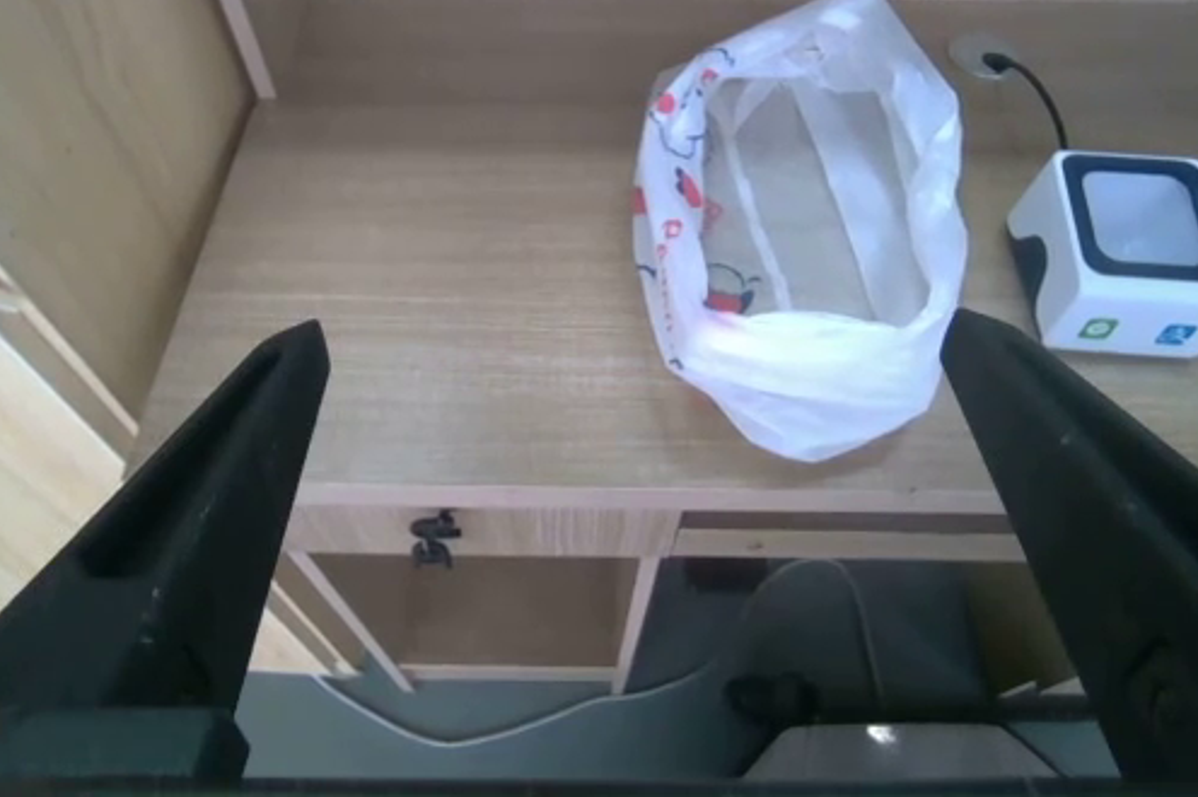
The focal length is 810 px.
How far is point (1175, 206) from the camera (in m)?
0.459
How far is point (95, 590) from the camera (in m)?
0.079
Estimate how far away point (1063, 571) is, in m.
0.098
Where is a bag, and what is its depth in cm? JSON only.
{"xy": [800, 218], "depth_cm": 53.3}
